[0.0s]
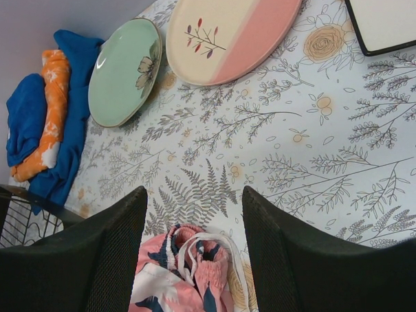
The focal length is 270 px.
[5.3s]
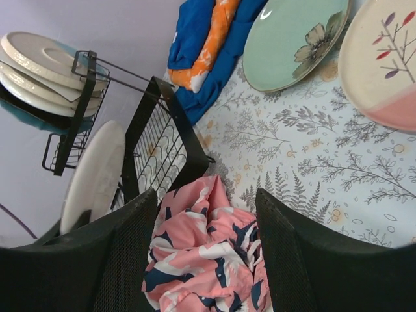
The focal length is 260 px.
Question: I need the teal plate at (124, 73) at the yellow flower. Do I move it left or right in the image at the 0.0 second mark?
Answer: Right.

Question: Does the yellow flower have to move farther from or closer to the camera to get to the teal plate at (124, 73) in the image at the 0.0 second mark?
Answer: Farther.

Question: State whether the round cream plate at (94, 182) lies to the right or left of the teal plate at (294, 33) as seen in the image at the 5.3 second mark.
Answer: Left.

